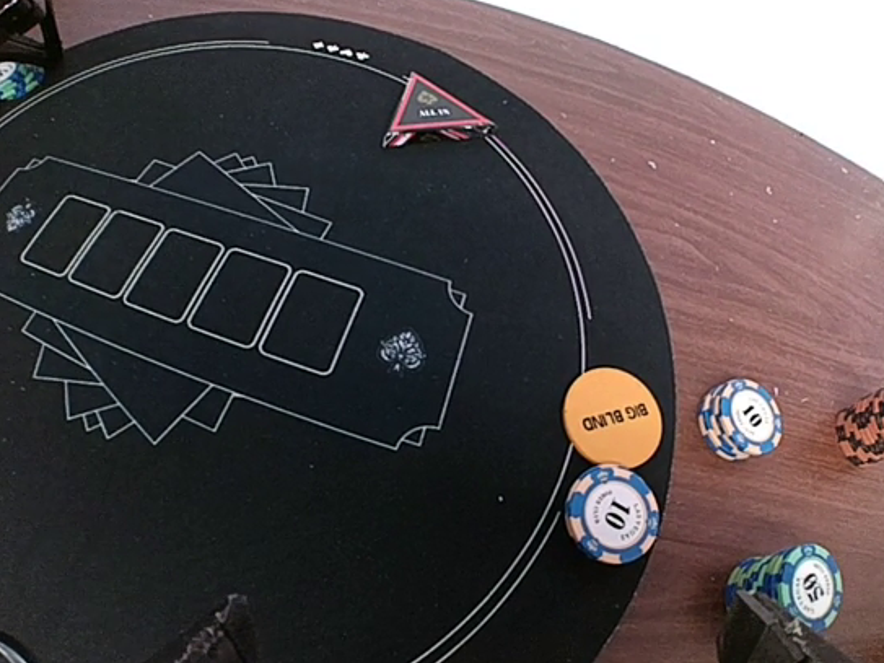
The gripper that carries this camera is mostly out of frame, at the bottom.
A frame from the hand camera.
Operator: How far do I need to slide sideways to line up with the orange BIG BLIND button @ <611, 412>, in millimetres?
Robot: Roughly 53 mm to the right.
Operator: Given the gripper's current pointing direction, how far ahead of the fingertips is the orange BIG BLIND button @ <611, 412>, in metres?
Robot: 0.147 m forward.
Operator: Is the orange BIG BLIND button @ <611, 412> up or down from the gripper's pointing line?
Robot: You'd move down.
